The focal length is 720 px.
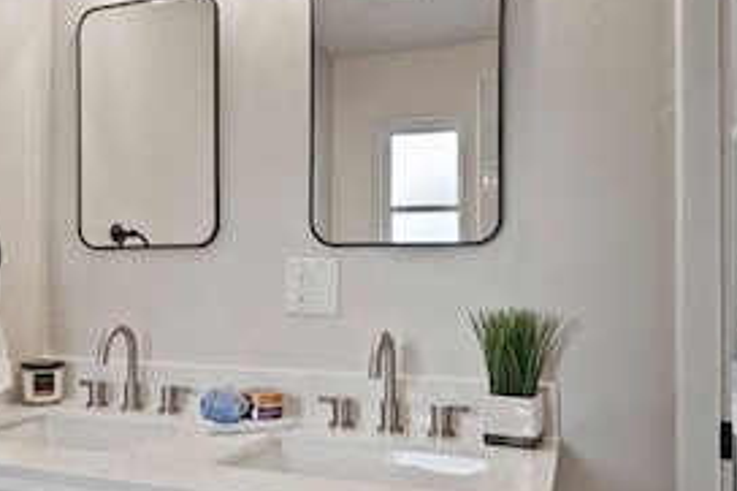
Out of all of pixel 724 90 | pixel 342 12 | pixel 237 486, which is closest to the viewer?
pixel 237 486

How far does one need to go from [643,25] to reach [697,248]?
1.47ft

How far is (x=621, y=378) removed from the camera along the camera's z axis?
1464 mm

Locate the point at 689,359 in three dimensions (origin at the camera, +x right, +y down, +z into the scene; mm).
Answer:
(578, 218, 1394)

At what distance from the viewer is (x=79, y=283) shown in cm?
186

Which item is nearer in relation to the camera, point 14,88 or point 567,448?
point 567,448

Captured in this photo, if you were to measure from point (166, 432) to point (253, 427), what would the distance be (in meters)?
0.20

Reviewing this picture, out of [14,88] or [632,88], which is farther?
[14,88]

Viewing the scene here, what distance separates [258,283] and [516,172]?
2.07 feet

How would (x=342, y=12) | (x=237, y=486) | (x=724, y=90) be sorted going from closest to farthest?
(x=237, y=486), (x=724, y=90), (x=342, y=12)

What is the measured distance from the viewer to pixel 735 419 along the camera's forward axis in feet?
4.62

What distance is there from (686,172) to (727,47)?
0.24m

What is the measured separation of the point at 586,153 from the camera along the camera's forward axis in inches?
60.4

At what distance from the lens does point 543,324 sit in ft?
4.97

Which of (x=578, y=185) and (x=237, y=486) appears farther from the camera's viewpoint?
(x=578, y=185)

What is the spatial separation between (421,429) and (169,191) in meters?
0.86

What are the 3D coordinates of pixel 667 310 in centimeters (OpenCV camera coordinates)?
(56, 13, 145)

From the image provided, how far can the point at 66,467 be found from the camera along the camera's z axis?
1133mm

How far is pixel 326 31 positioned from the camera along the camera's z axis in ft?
5.60

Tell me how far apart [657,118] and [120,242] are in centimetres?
126

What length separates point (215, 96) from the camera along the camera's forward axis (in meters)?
1.79

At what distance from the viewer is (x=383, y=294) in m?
1.63

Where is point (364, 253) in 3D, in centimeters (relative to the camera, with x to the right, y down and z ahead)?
(-2, 3, 165)
